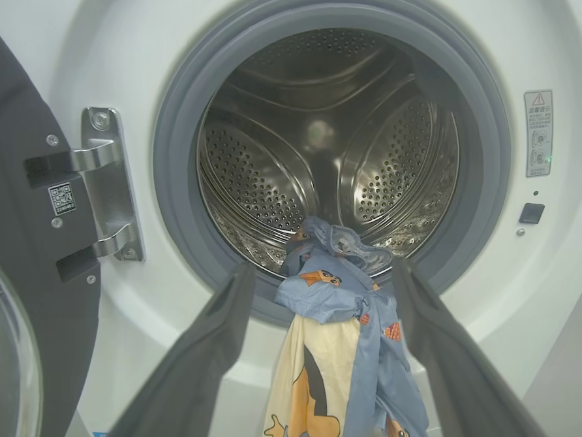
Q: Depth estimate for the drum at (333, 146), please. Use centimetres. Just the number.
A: 62.1
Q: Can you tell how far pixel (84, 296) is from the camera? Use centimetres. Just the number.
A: 26.7
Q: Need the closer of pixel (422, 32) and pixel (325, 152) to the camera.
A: pixel (422, 32)
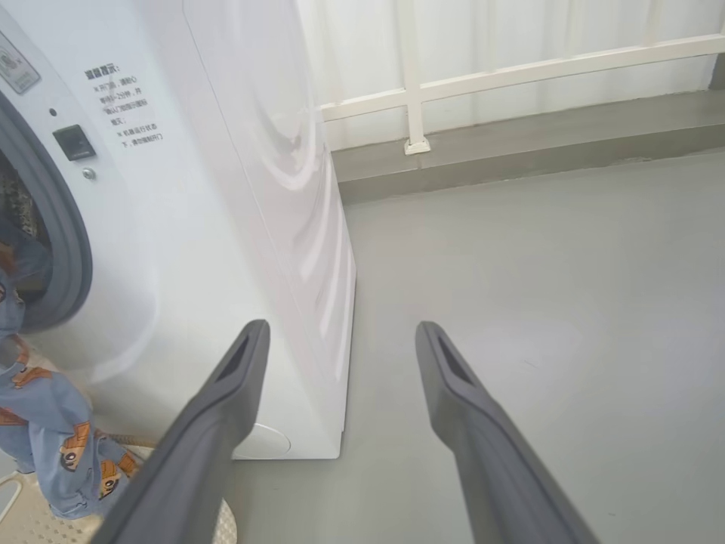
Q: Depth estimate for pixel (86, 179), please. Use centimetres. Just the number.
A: 26.2
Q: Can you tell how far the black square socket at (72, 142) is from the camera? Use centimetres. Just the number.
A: 24.5
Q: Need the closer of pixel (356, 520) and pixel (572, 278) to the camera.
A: pixel (356, 520)
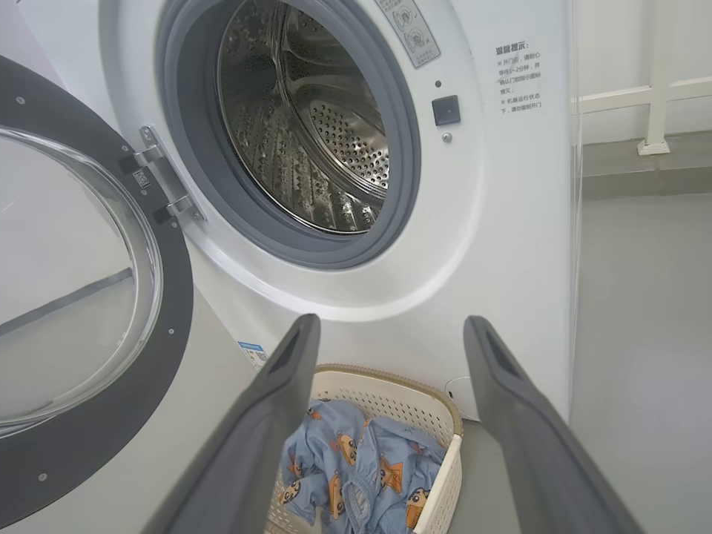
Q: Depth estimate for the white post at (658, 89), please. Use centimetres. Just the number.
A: 90.1
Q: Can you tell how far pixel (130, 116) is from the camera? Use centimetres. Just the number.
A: 50.4
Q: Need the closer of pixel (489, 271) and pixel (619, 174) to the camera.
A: pixel (489, 271)
